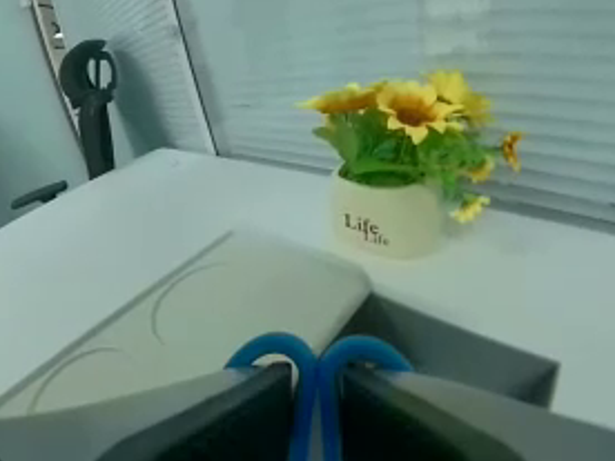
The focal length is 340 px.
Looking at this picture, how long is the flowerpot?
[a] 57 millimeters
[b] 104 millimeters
b

